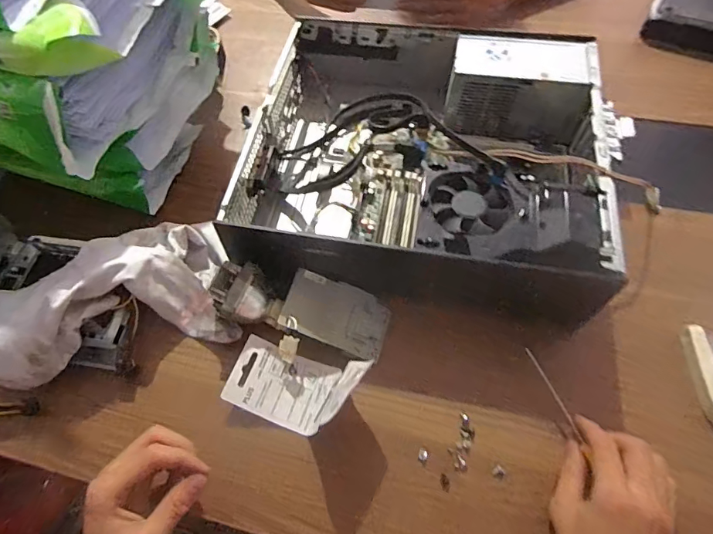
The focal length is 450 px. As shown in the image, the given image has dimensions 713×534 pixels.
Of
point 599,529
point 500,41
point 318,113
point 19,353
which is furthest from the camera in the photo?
point 318,113

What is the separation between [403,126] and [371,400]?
357 millimetres

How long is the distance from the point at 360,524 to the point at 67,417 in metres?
0.305

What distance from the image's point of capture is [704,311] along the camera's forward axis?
19.36 inches

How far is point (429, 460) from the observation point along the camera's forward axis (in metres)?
0.421

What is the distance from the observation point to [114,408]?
44.0 cm

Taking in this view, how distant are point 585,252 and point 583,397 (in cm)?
14.9

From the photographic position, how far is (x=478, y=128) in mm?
591

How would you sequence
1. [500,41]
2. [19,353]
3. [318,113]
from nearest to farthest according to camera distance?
[19,353] → [500,41] → [318,113]

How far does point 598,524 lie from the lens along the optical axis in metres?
0.356

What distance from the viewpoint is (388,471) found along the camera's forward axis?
1.356 feet

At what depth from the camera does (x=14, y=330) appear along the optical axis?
1.322 ft

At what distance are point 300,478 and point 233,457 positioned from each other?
2.58 inches

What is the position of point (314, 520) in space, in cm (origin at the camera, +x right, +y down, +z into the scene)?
(-3.8, 22.4, 40.0)

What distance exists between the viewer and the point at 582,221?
1.419 feet

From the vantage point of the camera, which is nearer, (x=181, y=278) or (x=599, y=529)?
(x=599, y=529)

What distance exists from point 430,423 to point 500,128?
372 millimetres

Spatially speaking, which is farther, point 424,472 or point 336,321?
point 336,321

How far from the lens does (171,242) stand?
48.0cm

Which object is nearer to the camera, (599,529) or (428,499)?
(599,529)

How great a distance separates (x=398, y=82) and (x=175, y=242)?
1.206 ft

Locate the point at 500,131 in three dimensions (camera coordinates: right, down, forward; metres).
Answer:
(0.180, -0.171, 0.590)

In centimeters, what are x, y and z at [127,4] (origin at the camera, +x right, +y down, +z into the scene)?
(-23.9, -27.5, 45.4)
